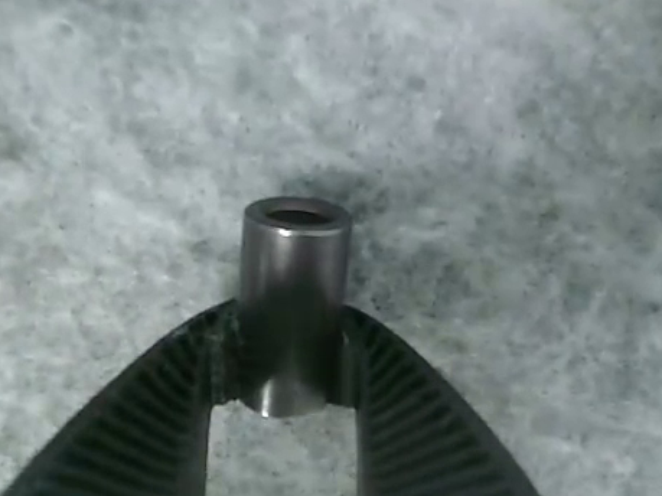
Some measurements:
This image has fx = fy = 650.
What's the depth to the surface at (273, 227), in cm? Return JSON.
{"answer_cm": 10.3}
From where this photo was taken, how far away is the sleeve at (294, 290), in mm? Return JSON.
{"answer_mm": 107}
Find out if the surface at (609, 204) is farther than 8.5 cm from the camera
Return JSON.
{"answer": true}
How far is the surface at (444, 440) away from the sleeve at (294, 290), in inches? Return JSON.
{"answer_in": 1.3}
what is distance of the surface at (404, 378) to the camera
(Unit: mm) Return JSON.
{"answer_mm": 104}
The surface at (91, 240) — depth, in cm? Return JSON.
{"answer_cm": 12.1}
